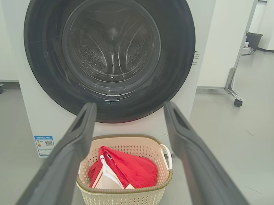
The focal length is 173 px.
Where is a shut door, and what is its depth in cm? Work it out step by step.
Position in the image: (179, 41)
Endpoints: (24, 37), (195, 37)
Span in pixels = 195 − 24 = 171 px
Real span ≈ 47.1 cm
Depth = focal length × real span ÷ span in pixels = 173 × 47.1 ÷ 171 = 47.7 cm
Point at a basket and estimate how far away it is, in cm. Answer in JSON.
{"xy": [126, 138], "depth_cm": 61.9}
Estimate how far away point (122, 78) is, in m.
0.585
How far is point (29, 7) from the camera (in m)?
0.442
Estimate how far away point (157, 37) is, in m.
0.513
